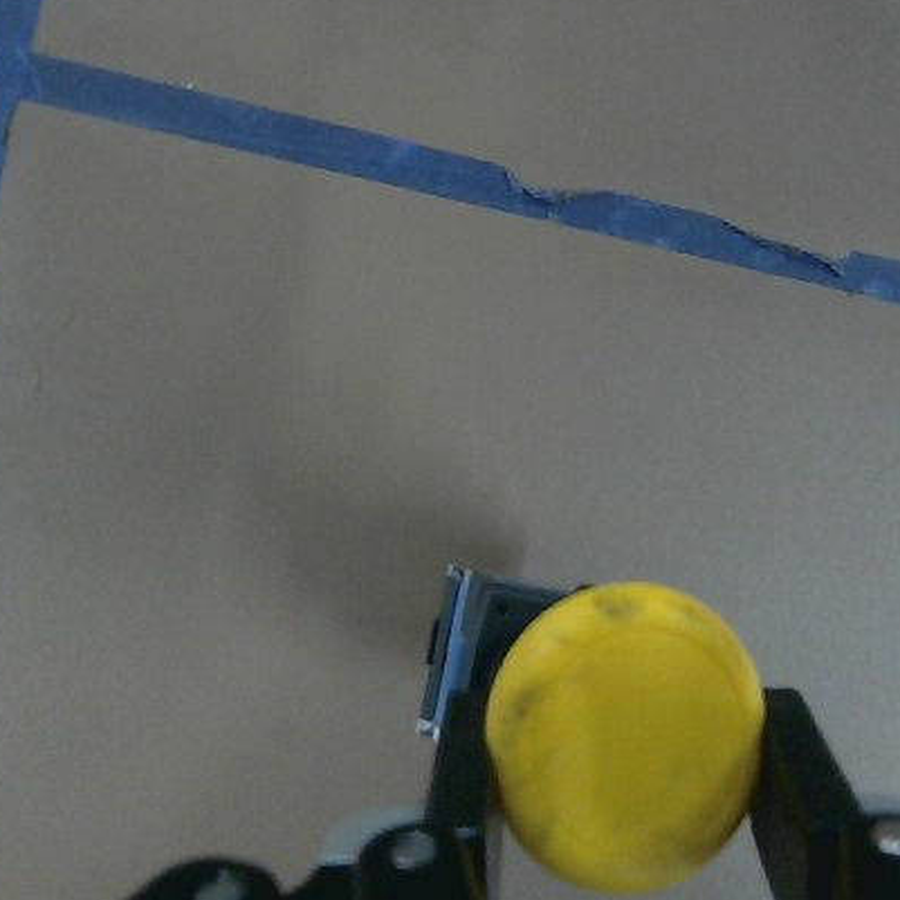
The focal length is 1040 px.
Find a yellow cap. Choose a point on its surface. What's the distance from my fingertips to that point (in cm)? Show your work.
Where the fingertips would meet: at (624, 763), depth ≈ 16.0 cm
Yellow cap: at (627, 705), depth ≈ 14.0 cm
Ahead = object depth - fingertip depth = 14.0 - 16.0 = -2.0 cm
Right of the fingertips ≈ -0.1 cm
Down from the fingertips ≈ -1.5 cm
Total distance = √(ahead² + right² + down²) = √((-2.0)² + (-0.1)² + (-1.5)²) = 2.5 cm
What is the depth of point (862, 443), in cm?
24.6
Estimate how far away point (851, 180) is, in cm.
24.7
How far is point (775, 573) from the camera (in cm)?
24.1
